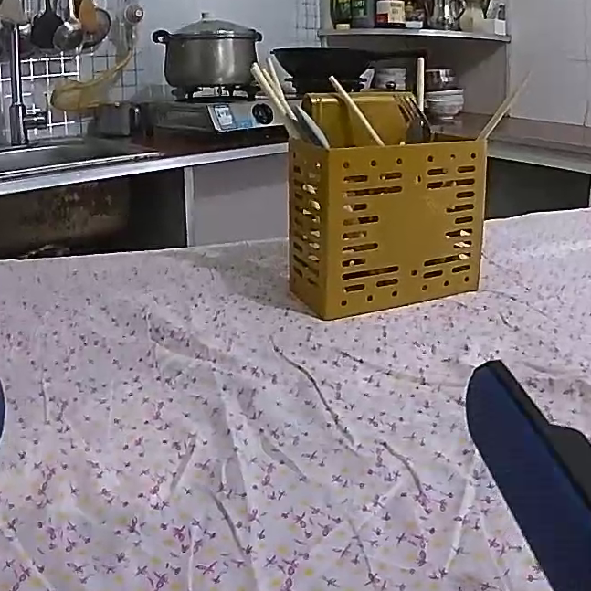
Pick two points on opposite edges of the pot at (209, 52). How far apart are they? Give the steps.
Real size ≈ 23.6 cm
Opposite edges: (165, 52), (256, 49)
Apparent size = √((256 - 165)² + (52 - 49)²) = 91 px
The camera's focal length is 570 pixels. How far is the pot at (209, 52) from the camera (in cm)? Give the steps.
Distance from the camera = focal length · real size / apparent size = 570 · 23.6 / 91 = 147.8 cm
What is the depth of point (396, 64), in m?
2.13
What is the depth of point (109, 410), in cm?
30.8
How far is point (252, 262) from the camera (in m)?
0.54
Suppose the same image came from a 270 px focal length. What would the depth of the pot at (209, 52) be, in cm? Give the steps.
Distance from the camera = focal length · real size / apparent size = 270 · 23.6 / 91 = 70.0 cm
